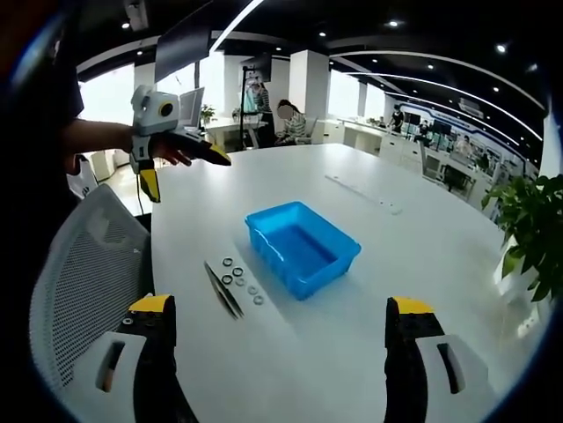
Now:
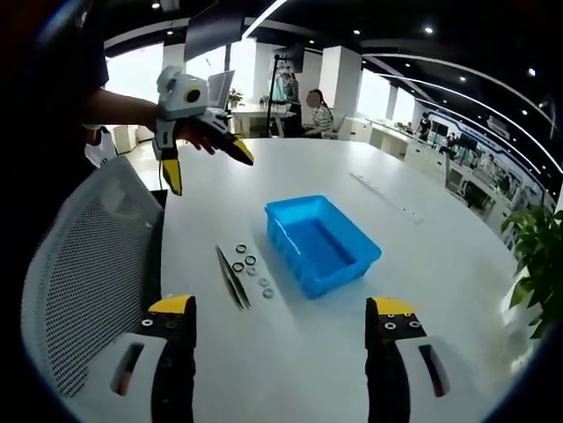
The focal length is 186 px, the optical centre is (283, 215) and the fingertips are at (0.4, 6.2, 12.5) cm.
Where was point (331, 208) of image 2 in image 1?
[308, 212]
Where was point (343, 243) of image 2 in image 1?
[324, 244]
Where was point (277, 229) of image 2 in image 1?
[259, 239]
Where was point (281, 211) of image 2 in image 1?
[260, 221]
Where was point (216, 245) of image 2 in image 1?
[204, 261]
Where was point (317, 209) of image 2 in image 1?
[295, 215]
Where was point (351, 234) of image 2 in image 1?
[330, 235]
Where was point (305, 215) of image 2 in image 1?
[285, 222]
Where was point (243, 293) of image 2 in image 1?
[235, 303]
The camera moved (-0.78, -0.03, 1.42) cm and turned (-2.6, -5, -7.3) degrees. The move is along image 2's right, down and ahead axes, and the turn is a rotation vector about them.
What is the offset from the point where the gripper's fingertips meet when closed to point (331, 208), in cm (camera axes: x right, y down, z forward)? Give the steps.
In image 1: (308, 212)
Lens distortion: small
Without the rotation = (308, 212) rotated by (2.6, 5, 7.3) degrees = (325, 208)
Disparity in x = 325 - 331 = -6 px, too small to triangulate
Depth by eye ~ 33.2 cm
Right of the camera = (x - centre x) * depth / focal length = (331 - 283) * 33.2 / 186 = 8.6 cm
Down from the camera = (y - centre y) * depth / focal length = (208 - 215) * 33.2 / 186 = -1.2 cm
From the fingertips = (right, down, depth) - fingertips = (8.6, -1.2, 33.2) - (0.4, 6.2, 12.5) = (8.2, -7.4, 20.7) cm
If I closed now, would that point be between the fingertips? no
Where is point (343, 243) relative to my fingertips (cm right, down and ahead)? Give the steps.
In image 1: (324, 244)
Lens distortion: small
Without the rotation = (324, 244) rotated by (2.6, 5, 7.3) degrees = (337, 242)
Disparity in x = 337 - 343 = -6 px, too small to triangulate
Depth by eye ~ 31.0 cm
Right of the camera ~ 10.4 cm
Down from the camera ~ 4.9 cm
From the fingertips = (right, down, depth) - fingertips = (10.4, 4.9, 31.0) - (0.4, 6.2, 12.5) = (10.0, -1.3, 18.5) cm
If I closed now, would that point be between the fingertips? no
